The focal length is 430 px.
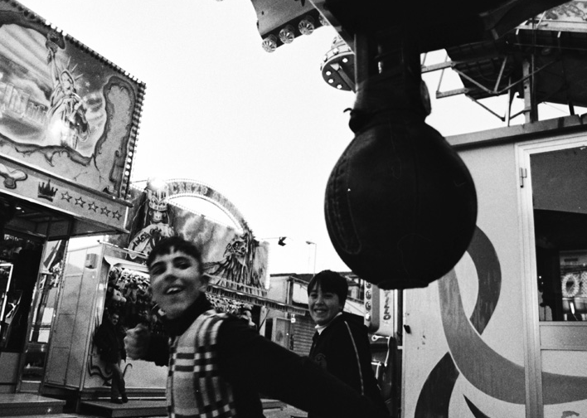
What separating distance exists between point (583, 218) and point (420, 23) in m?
3.86

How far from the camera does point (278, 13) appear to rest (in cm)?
436

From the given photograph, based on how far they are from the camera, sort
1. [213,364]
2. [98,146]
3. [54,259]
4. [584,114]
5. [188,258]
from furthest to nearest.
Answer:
[54,259] > [98,146] > [584,114] > [188,258] > [213,364]

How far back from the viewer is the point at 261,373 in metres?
1.93

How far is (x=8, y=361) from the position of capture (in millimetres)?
9177

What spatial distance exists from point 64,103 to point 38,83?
0.50m

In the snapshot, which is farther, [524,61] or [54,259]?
[54,259]

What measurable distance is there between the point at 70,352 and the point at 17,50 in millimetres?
7850

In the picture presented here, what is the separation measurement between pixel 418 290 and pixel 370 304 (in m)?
1.79

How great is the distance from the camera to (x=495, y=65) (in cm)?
719

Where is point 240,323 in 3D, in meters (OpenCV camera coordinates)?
(-0.26, 0.58, 2.15)

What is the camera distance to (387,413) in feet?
5.87

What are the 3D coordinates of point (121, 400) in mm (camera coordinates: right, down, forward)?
(-4441, 4959, 11141)

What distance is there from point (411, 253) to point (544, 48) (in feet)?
22.5

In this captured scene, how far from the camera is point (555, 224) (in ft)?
14.8

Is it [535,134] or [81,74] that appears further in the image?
[81,74]

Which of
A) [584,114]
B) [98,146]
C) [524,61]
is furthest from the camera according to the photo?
[98,146]

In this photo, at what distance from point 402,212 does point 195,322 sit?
130 cm

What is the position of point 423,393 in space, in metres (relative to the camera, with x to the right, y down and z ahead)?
(1.35, 1.92, 4.39)

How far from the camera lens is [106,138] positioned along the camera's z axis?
8626 mm

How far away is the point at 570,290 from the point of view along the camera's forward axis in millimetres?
4443

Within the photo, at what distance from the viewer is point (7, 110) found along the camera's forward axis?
708 centimetres

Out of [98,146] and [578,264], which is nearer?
[578,264]
